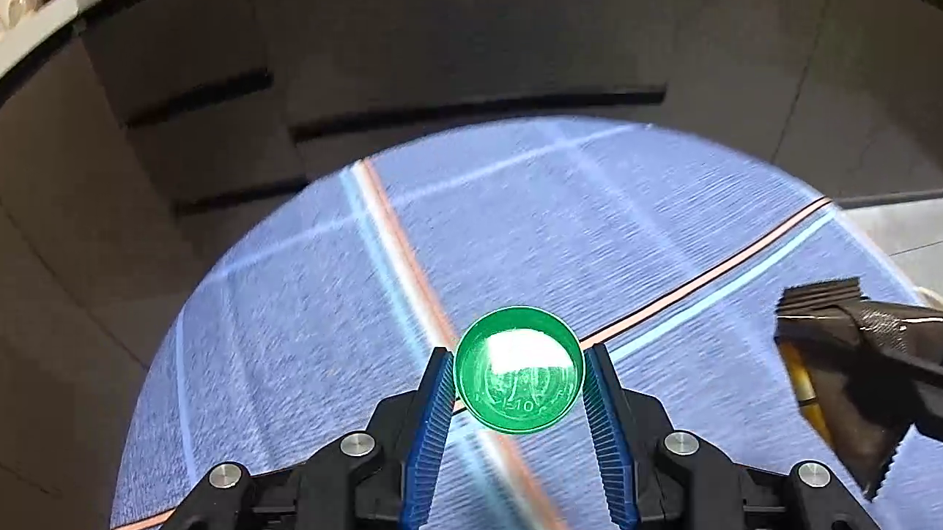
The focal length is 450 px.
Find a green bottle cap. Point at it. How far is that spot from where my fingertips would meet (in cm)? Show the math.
Where the fingertips would meet: at (520, 371), depth ≈ 13.1 cm
Green bottle cap: at (517, 361), depth ≈ 12.2 cm
Ahead = object depth - fingertip depth = 12.2 - 13.1 = -0.9 cm
Right of the fingertips ≈ -0.1 cm
Down from the fingertips ≈ -0.5 cm
Total distance = √(ahead² + right² + down²) = √((-0.9)² + (-0.1)² + (-0.5)²) = 1.0 cm
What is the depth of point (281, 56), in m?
0.584
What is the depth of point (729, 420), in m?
0.204
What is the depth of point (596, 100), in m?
0.757
